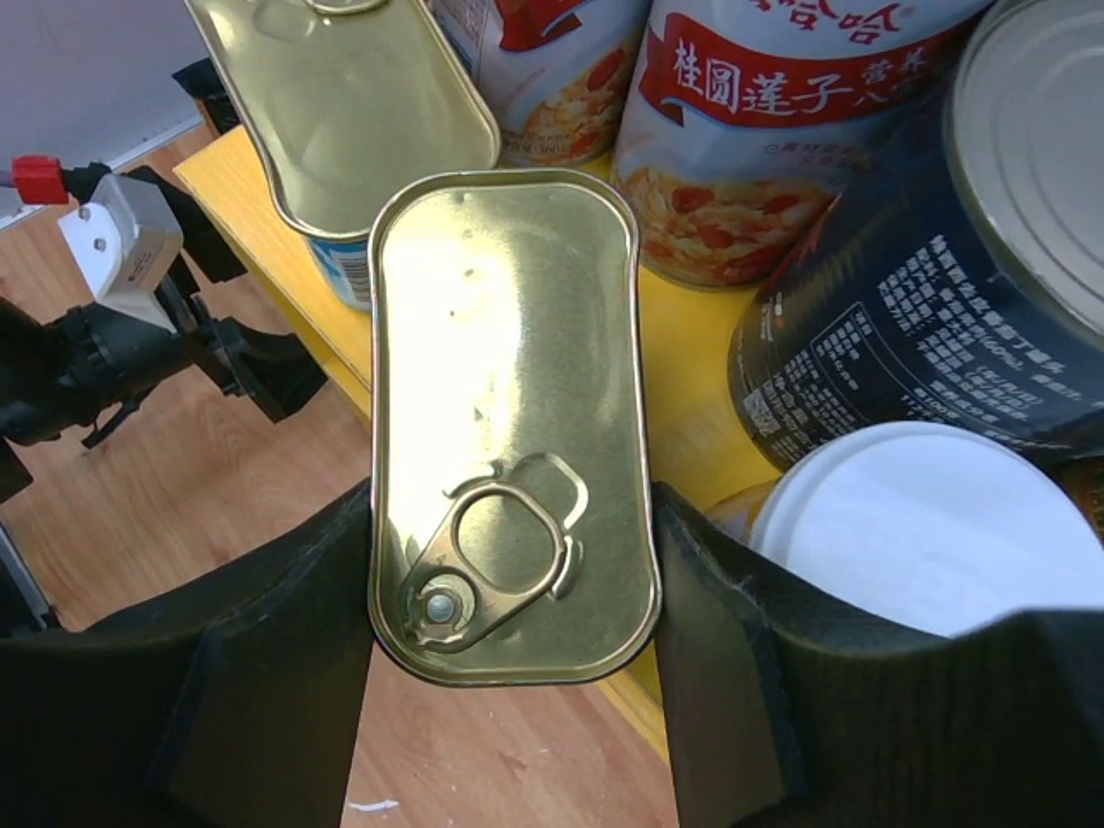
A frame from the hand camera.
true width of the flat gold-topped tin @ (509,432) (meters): 0.050
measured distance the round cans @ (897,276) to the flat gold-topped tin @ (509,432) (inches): 2.9
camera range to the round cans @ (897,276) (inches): 4.5
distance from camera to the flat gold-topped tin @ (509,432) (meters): 0.122
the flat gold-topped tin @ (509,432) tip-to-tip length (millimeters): 96
